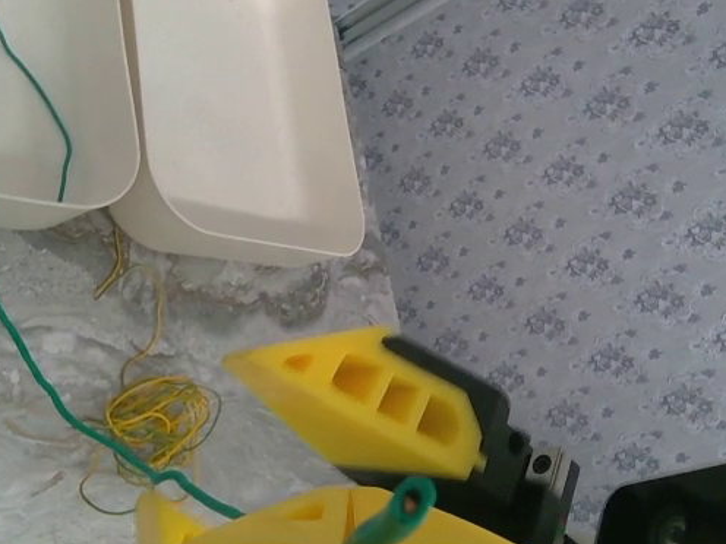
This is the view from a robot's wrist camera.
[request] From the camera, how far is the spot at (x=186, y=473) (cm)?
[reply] About 43.1 cm.
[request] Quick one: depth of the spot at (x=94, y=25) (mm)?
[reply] About 410 mm.
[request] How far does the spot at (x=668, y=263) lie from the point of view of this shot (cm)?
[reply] About 64.1 cm.
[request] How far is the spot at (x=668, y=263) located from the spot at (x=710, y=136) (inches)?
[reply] About 5.5 in.
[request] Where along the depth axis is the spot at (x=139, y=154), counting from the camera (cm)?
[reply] About 37.8 cm.
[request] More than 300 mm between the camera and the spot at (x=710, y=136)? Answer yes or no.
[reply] Yes.
